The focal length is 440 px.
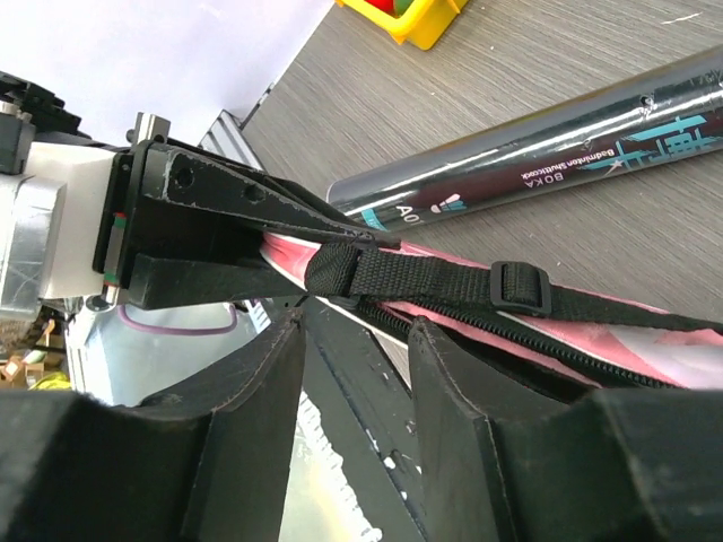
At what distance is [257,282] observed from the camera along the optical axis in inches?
8.14

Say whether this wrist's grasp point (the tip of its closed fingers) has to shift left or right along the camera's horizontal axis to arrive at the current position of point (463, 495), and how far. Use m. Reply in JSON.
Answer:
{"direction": "right", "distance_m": 0.019}

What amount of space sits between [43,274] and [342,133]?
1.512ft

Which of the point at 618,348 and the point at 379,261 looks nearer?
the point at 618,348

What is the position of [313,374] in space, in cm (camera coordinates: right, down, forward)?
(-5.4, 11.4, 48.4)

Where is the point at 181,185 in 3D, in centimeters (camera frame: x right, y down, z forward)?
(-7.2, -3.3, 17.4)

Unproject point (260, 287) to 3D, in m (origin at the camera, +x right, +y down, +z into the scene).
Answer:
(-0.048, 0.008, 0.208)

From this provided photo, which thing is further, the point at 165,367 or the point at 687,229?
the point at 165,367

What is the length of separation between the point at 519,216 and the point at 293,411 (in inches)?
12.44

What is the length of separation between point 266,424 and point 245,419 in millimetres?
17

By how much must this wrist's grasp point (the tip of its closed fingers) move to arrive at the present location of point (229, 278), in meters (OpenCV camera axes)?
(-0.058, -0.014, 0.051)

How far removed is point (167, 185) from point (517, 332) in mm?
136

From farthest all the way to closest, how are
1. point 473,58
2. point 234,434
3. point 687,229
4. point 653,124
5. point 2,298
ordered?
1. point 473,58
2. point 687,229
3. point 653,124
4. point 2,298
5. point 234,434

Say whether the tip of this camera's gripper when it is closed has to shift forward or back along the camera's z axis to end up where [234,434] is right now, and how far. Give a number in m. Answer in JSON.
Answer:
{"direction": "back", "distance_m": 0.079}

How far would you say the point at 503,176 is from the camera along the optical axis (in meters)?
0.349

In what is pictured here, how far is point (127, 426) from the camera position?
4.3 cm

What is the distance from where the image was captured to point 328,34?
2.031ft

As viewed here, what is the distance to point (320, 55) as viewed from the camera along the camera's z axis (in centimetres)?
62.0

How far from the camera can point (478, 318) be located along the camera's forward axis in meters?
0.143

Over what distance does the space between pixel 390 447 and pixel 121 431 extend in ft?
1.306

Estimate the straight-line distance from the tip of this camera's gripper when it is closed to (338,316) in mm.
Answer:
335

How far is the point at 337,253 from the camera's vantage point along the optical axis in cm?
17.7

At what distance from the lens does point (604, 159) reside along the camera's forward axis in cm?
31.0

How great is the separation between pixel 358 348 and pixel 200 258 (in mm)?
270

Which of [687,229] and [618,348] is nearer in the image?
[618,348]

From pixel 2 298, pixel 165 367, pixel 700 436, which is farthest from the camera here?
pixel 165 367

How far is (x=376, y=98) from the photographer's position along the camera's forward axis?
0.530m
